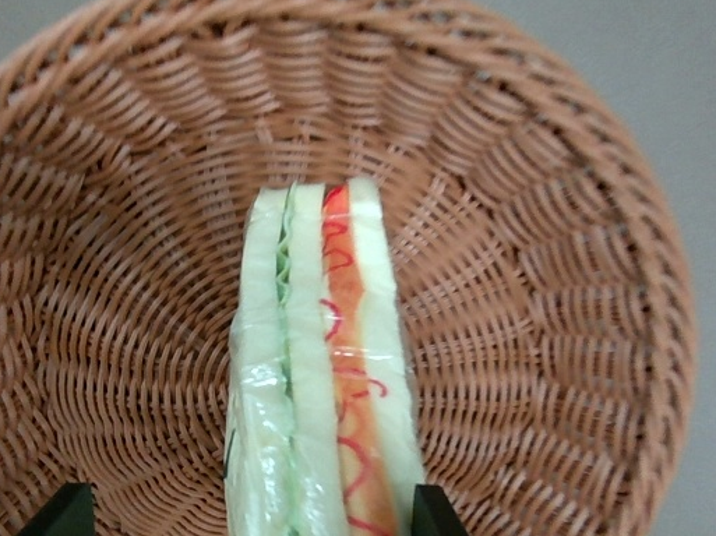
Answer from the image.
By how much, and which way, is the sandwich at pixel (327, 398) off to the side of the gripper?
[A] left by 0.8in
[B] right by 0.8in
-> B
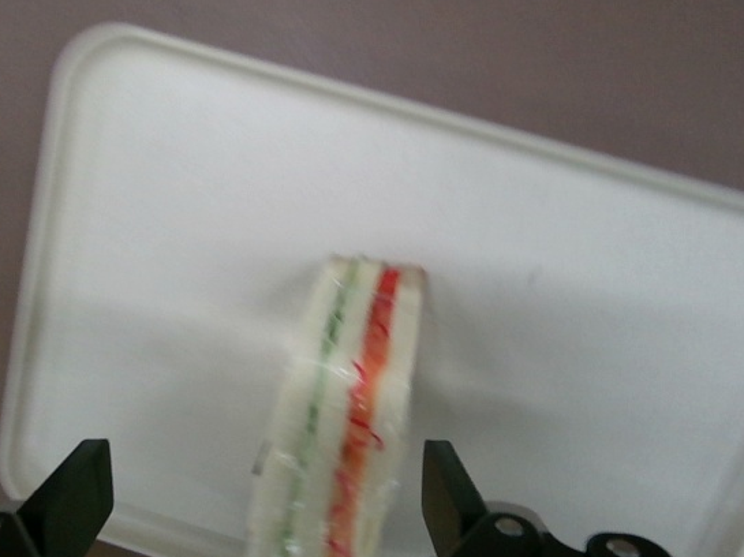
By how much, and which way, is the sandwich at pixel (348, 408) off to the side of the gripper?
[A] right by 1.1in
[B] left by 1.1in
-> A
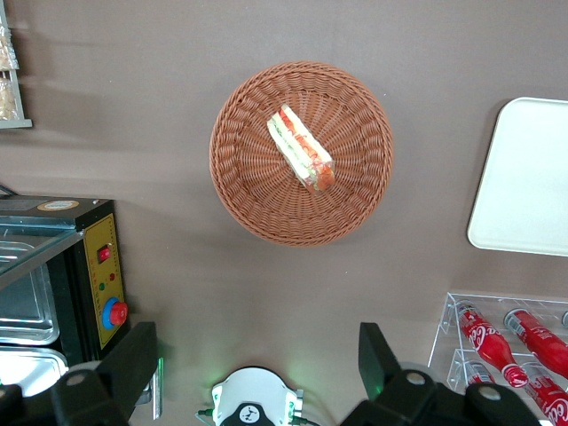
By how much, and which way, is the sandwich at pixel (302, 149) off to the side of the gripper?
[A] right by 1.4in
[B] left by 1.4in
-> A
